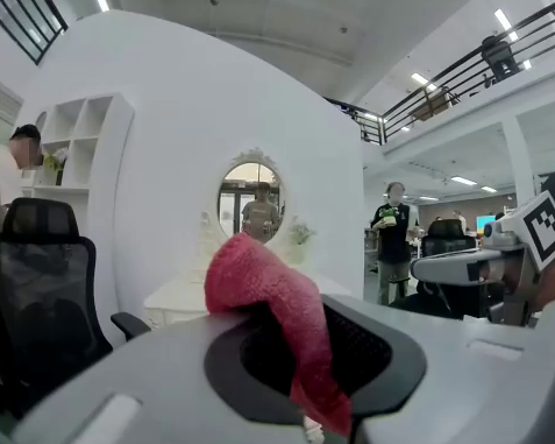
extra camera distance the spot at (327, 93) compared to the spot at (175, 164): 3.86 m
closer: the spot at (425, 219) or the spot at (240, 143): The spot at (240, 143)
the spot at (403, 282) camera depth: 1.42 m
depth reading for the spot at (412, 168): 3.64 m
